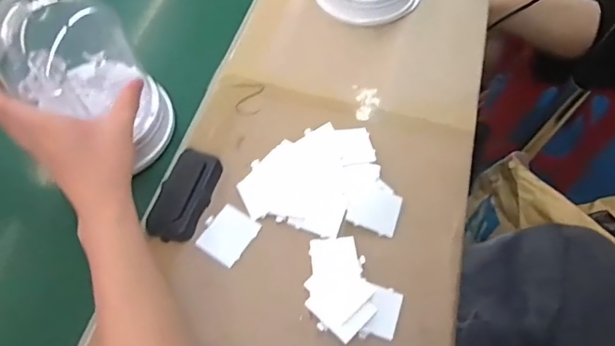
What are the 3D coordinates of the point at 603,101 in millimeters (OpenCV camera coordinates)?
(769, -184, 1196)

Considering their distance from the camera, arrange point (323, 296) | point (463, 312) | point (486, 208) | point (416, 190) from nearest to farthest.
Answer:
1. point (323, 296)
2. point (416, 190)
3. point (463, 312)
4. point (486, 208)

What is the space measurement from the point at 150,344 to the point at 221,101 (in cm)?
31.4

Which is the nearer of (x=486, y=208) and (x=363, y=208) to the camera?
(x=363, y=208)

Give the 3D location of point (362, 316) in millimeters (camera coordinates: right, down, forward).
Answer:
(54, 140, 450)

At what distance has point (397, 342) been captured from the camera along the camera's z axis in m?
0.443

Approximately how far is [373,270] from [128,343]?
24.2cm

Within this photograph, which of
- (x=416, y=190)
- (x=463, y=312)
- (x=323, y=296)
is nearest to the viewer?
(x=323, y=296)

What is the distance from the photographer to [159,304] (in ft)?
1.327

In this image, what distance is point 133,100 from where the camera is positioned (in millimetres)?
459

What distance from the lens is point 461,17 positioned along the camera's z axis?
689 millimetres

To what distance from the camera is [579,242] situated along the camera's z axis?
1.877 ft

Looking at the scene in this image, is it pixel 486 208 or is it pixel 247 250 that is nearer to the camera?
pixel 247 250

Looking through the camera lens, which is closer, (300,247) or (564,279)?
(300,247)

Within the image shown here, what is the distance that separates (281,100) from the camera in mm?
584

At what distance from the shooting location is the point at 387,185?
1.710ft

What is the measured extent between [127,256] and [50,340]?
61.0 centimetres

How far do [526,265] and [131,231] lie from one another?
0.466 meters

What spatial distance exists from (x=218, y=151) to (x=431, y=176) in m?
0.250

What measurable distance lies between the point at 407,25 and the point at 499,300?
0.406 meters

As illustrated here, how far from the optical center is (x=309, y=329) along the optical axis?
0.441 meters

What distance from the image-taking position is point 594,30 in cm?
85.4

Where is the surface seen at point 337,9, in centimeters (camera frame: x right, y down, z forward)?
(4.3, -23.3, 65.5)
